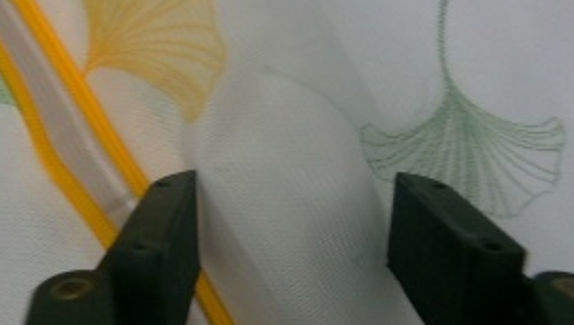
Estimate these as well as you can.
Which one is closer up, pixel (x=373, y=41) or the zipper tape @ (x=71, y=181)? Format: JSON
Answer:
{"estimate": "zipper tape @ (x=71, y=181)"}
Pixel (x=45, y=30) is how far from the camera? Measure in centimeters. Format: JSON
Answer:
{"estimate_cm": 12.5}
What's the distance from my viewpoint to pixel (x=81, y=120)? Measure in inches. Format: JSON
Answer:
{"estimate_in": 4.8}
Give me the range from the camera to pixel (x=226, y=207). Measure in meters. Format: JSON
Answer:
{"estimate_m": 0.126}
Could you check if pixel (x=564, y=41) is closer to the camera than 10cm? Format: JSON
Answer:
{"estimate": false}
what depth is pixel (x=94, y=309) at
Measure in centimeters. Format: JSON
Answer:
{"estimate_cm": 5.9}
